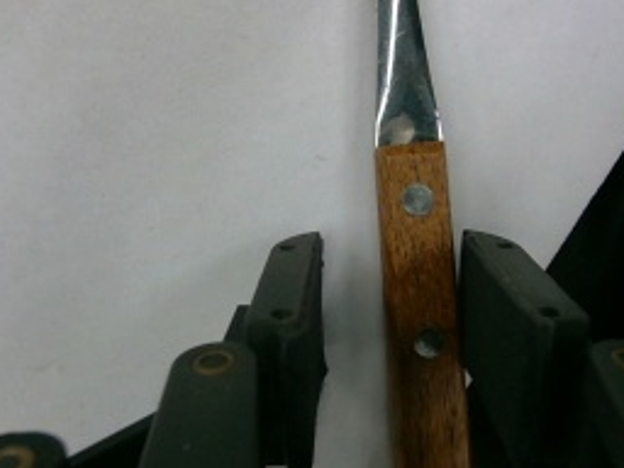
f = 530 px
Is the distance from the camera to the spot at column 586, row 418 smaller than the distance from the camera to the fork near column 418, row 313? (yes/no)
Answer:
Yes
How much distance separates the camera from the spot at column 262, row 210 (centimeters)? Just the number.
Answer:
11.0
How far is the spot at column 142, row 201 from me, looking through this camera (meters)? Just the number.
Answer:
0.112
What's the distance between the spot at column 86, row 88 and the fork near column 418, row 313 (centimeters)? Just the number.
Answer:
8.1
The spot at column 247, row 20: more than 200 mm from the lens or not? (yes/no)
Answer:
No
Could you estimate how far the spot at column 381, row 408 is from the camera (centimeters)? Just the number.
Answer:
11.0
